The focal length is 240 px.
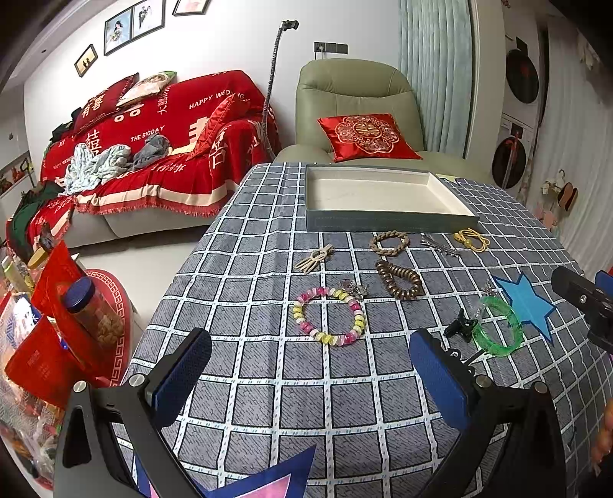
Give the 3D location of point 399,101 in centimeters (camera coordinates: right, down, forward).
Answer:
(54.9, -97.8, 112.4)

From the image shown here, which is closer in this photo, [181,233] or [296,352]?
[296,352]

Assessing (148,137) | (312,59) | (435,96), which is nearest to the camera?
(435,96)

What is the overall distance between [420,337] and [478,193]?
23.13 inches

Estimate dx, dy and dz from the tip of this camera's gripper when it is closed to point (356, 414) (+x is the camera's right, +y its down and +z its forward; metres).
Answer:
(0.036, 0.081, 0.020)

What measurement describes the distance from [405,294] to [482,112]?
1.441 meters

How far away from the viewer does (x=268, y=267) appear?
28.0cm

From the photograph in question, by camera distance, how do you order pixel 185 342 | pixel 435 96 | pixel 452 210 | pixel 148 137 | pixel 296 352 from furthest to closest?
1. pixel 148 137
2. pixel 435 96
3. pixel 452 210
4. pixel 296 352
5. pixel 185 342

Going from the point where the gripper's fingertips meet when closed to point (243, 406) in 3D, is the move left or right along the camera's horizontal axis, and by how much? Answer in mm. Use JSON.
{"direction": "left", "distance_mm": 52}

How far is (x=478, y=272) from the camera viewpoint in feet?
0.864

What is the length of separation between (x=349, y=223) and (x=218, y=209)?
0.817 m

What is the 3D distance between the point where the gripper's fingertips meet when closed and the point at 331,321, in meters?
0.095

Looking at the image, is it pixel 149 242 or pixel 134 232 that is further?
pixel 149 242

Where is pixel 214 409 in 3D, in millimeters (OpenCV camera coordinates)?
(-76, 118, 152)

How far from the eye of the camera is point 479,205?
42.9 centimetres

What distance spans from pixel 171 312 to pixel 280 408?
15.2 centimetres

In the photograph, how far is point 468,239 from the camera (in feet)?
0.992

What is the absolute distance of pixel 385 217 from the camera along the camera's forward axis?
1.039 feet

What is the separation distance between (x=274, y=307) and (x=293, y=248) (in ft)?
0.321

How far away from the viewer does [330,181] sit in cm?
47.5

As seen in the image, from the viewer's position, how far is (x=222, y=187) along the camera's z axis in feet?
3.045

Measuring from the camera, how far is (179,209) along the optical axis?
0.995 m

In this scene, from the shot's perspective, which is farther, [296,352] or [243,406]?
[296,352]

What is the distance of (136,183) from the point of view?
91.9 centimetres

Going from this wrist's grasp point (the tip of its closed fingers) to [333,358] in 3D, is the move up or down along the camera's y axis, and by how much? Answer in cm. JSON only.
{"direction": "down", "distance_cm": 4.7}

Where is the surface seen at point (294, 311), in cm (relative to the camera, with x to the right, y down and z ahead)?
(-1.4, 4.7, 22.5)

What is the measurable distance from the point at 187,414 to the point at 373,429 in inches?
5.78
